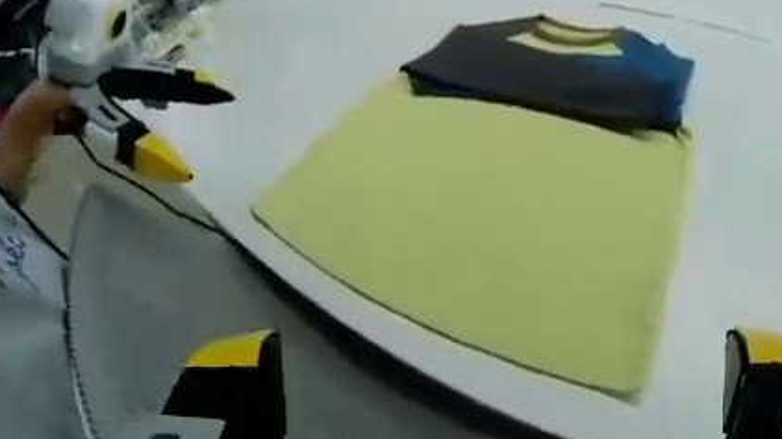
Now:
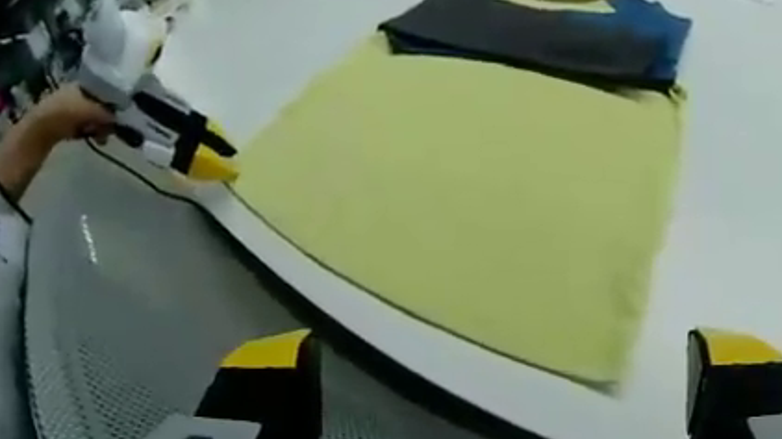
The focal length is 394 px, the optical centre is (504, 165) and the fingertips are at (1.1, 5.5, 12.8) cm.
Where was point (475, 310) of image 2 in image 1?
[503, 330]
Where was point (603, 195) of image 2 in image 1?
[619, 228]
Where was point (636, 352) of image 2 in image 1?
[655, 365]
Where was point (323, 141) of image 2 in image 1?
[354, 178]
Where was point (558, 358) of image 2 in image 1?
[581, 371]
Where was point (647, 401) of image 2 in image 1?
[667, 407]
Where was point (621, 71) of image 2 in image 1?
[632, 113]
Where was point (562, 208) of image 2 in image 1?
[582, 240]
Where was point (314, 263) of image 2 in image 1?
[348, 290]
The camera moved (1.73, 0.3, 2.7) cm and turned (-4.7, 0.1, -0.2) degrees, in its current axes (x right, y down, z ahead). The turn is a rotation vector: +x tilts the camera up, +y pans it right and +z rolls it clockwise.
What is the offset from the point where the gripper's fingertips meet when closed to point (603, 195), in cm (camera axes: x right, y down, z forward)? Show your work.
Same point in image 1: (619, 228)
Lens distortion: too large to triangulate
Depth ≈ 25.1 cm
Right of the camera ≈ 6.5 cm
Down from the camera ≈ 1.9 cm
Offset = (right, down, depth) − fingertips = (6.5, 1.9, 25.1) − (1.1, 5.5, 12.8) = (5.4, -3.6, 12.3) cm
Is that point where the fingertips would close? no
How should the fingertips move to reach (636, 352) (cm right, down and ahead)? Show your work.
Same point in image 1: (655, 365)
Lens distortion: too large to triangulate
Depth ≈ 18.3 cm
Right of the camera ≈ 7.0 cm
Down from the camera ≈ 9.9 cm
Offset = (right, down, depth) − fingertips = (7.0, 9.9, 18.3) − (1.1, 5.5, 12.8) = (5.9, 4.4, 5.5) cm
Is that point where the fingertips would close? no
